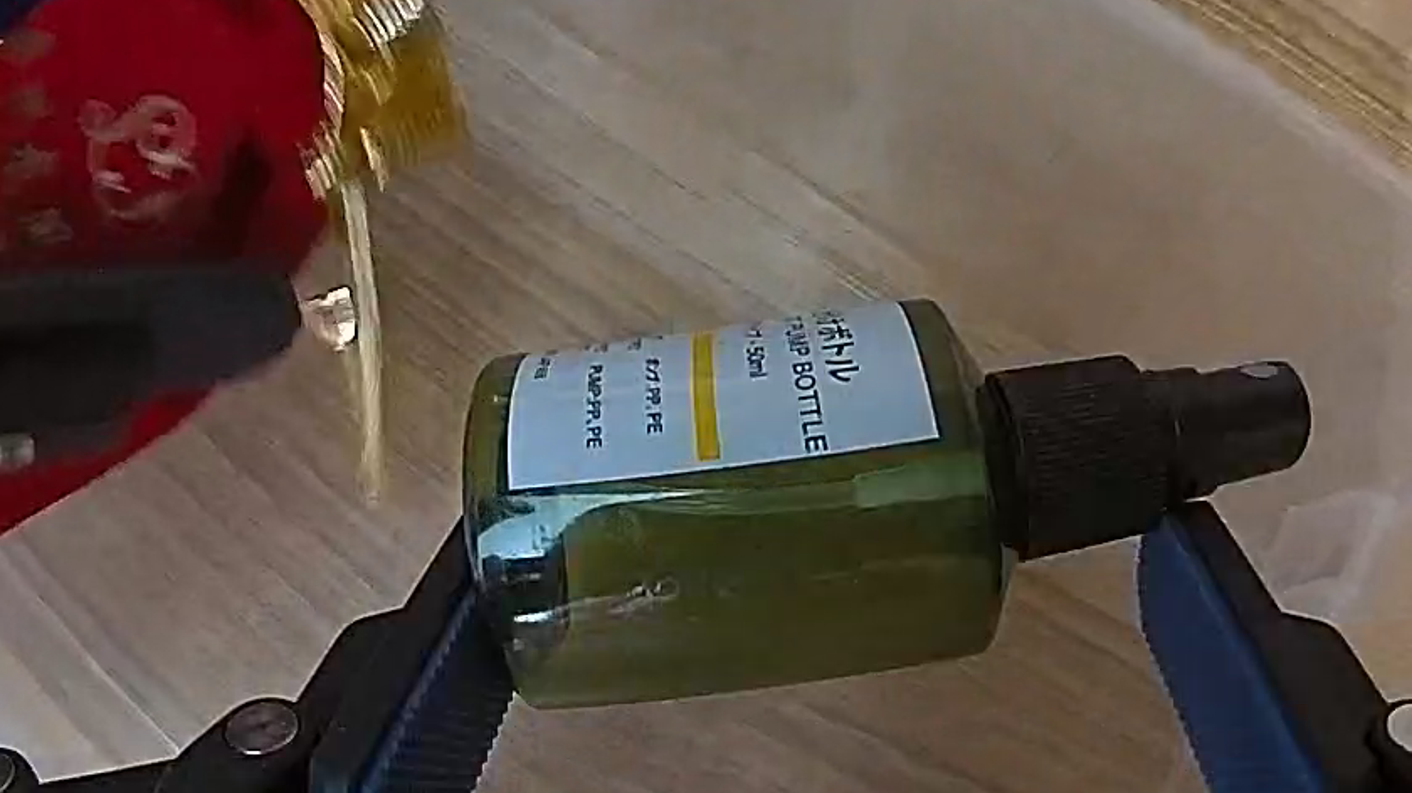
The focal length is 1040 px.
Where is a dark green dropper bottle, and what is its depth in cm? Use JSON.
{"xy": [799, 498], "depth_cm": 9.4}
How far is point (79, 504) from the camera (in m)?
0.133
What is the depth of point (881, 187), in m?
0.165
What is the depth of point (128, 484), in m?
0.137
